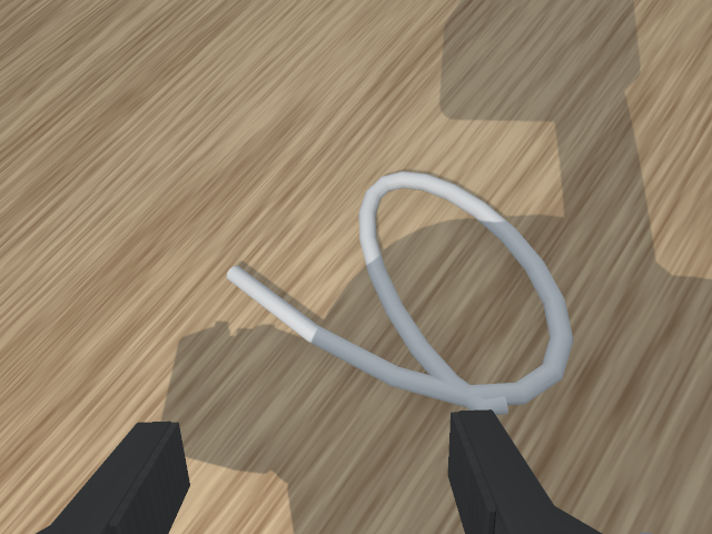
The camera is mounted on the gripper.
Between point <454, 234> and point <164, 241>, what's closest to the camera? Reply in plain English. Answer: When point <454, 234> and point <164, 241> are compared by distance to the camera, the closer is point <454, 234>.
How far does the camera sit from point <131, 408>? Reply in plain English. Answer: Point <131, 408> has a depth from the camera of 15.1 centimeters.
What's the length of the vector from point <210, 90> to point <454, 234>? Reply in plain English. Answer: The segment joining point <210, 90> and point <454, 234> has a length of 15.6 centimeters.
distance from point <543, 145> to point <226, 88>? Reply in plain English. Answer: A straight line from point <543, 145> to point <226, 88> would be 16.1 centimeters long.
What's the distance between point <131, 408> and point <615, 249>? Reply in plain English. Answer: As the crow flies, point <131, 408> to point <615, 249> is 18.0 centimeters.
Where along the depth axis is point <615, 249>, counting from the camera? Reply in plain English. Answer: The distance between the lens and point <615, 249> is 14.1 centimeters.
